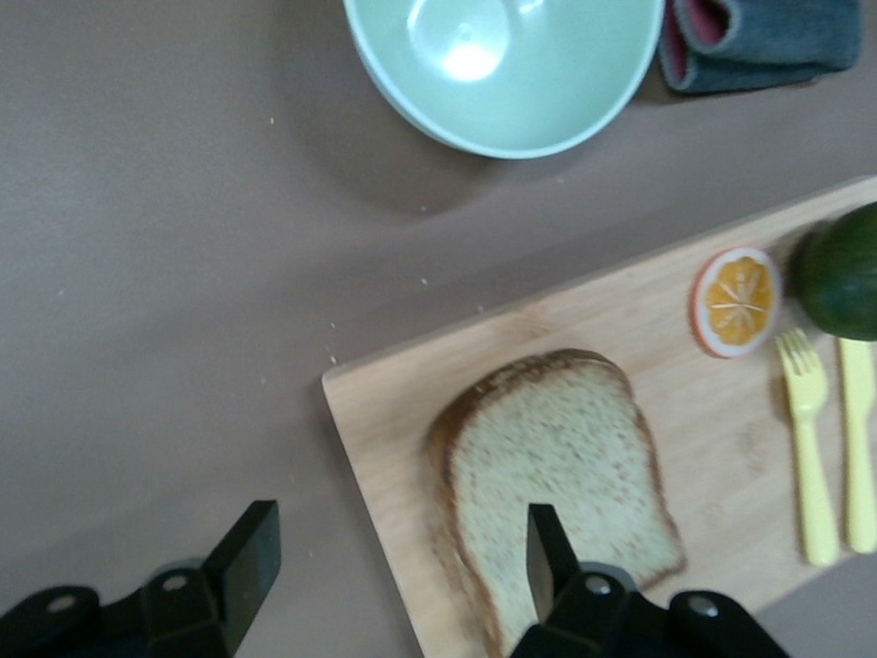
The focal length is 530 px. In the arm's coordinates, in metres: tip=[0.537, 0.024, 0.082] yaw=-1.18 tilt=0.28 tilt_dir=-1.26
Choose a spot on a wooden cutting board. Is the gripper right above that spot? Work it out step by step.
Wooden cutting board: at (411, 398)
Spot straight below the gripper: (368, 440)
Gap right in the picture ≈ 0.020 m
Gap up in the picture ≈ 0.018 m
Picture right, in the arm's axes = (cos(yaw), sin(yaw)) = (cos(-1.18), sin(-1.18)) = (0.381, -0.925)
Picture up, in the arm's axes = (-sin(yaw), cos(yaw)) = (0.925, 0.381)
Move = gap right × picture right + gap up × picture up = 0.020 × (0.381, -0.925) + 0.018 × (0.925, 0.381) = (0.024, -0.012) m
Goal = tip + move = (0.537, 0.024) + (0.024, -0.012) = (0.561, 0.012) m
Length of the move = √(0.024² + (-0.012)²) = 0.027 m
Lined up (within 0.02 m)? 0.027 ≥ 0.02, so no
